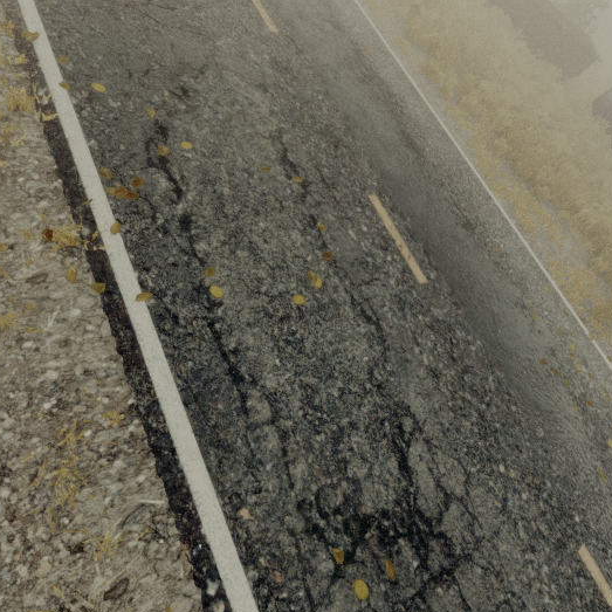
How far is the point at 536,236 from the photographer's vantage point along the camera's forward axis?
325 inches

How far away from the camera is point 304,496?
333 cm

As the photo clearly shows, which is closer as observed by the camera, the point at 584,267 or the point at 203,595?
the point at 203,595

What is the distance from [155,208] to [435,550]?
170 inches

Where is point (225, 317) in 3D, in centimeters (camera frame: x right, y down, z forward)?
(-80, 11, 366)

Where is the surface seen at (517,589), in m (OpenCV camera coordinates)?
(2.07, 2.78, 3.93)

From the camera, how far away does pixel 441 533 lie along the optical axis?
3791 millimetres

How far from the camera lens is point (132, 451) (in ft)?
9.75

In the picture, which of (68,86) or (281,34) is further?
(281,34)

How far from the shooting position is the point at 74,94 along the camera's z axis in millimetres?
3916

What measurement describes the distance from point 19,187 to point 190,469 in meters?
3.03

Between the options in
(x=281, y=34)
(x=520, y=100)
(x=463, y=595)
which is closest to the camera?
(x=463, y=595)

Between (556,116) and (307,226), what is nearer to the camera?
(307,226)

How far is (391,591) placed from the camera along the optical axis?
3.35 metres

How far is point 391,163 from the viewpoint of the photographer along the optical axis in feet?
20.4

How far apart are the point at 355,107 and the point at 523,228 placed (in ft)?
14.4

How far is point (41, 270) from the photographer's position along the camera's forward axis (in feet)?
10.4

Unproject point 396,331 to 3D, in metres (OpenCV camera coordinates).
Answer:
(1.08, 0.30, 4.61)

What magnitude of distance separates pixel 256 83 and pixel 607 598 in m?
7.72

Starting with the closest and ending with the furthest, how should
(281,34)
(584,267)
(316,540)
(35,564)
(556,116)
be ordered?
(35,564) → (316,540) → (281,34) → (584,267) → (556,116)

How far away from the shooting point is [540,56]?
610 inches

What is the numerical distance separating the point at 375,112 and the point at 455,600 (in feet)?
22.7

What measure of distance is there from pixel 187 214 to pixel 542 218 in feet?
27.0
